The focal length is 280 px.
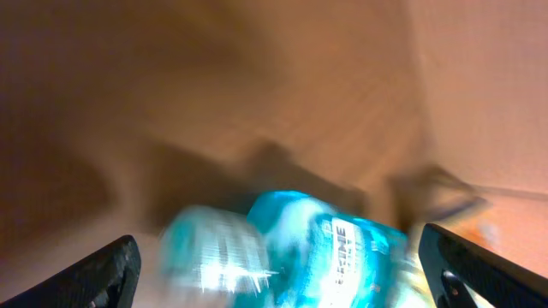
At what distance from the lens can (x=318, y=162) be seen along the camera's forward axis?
20.2 centimetres

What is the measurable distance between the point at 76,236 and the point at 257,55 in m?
0.13

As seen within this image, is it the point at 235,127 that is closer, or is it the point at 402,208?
the point at 235,127

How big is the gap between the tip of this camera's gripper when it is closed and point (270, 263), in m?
0.03

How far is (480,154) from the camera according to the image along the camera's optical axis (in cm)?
28.4

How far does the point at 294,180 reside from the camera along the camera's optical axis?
0.610 feet

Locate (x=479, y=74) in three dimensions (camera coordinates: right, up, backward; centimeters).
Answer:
(18.8, 7.0, -24.9)

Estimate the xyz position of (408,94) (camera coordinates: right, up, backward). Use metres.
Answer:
(0.149, 0.063, -0.299)

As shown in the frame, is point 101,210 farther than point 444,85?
No

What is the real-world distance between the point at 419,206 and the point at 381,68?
0.15 m

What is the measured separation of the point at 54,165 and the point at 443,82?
1.026ft

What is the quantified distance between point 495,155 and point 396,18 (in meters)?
0.17

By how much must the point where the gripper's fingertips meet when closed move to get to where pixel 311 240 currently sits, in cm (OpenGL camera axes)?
(1.9, -0.8, -3.9)

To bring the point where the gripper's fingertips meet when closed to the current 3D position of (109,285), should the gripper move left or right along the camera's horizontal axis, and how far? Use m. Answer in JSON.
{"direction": "left", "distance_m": 0.043}

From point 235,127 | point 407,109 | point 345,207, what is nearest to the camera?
point 235,127

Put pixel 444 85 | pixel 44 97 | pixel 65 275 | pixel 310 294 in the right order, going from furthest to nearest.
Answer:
pixel 444 85, pixel 310 294, pixel 44 97, pixel 65 275

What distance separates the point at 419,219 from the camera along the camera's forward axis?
11.06 inches

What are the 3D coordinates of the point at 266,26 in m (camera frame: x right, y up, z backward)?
(-0.003, 0.076, -0.166)

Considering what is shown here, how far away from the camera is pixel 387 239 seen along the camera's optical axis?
0.18m

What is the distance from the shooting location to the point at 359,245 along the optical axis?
0.515 feet

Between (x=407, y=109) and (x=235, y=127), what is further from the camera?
(x=407, y=109)

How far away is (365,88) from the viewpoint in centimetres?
24.1

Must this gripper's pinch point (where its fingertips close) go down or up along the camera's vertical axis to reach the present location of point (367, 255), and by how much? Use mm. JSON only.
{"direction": "down", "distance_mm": 25}

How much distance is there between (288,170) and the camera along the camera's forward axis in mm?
183

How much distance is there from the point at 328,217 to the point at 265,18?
0.12m

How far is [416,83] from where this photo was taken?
0.29 metres

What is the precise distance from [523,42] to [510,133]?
3.27 inches
